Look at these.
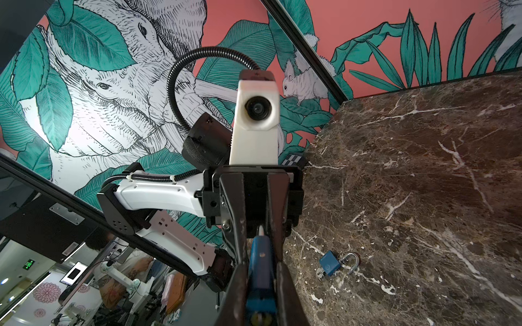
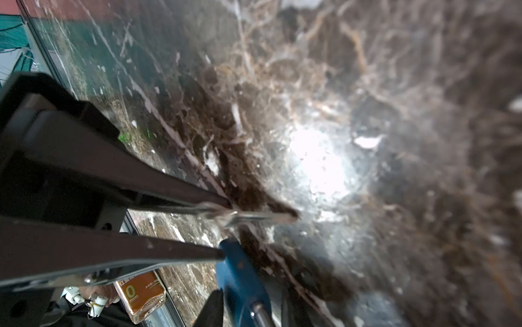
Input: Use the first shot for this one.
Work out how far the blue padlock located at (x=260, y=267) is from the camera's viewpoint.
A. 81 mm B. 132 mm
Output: A
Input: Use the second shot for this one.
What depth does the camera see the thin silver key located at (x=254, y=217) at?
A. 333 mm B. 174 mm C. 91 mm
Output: C
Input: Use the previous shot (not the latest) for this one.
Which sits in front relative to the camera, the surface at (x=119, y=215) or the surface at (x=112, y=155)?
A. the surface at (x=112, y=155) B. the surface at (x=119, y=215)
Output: B
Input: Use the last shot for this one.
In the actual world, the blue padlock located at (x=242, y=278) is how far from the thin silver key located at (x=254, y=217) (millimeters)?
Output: 24 mm
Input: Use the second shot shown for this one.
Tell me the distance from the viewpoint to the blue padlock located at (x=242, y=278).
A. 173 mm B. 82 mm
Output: B
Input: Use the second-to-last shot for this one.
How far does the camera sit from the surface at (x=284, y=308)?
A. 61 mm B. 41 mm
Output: A
